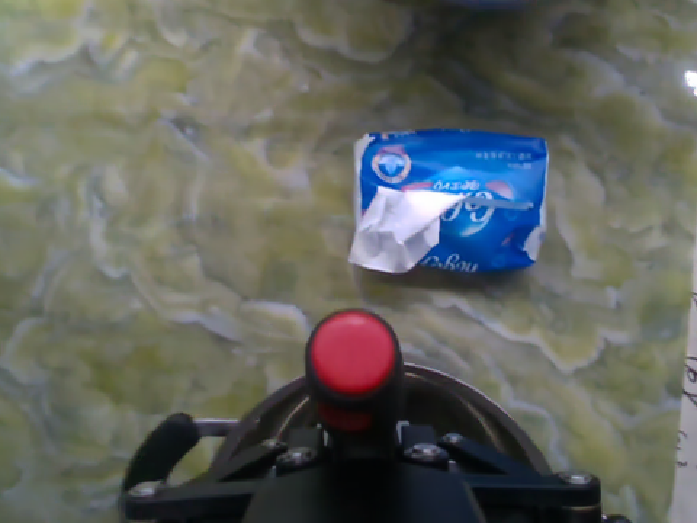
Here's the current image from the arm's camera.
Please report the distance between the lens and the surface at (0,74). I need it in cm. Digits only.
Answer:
55.9
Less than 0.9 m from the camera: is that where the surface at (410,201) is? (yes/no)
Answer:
yes
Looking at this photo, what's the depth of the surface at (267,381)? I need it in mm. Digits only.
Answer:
550
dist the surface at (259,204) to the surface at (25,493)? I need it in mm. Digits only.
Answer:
314
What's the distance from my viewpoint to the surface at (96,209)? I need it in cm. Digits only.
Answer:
55.8
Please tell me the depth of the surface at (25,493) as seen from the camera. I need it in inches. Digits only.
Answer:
22.4
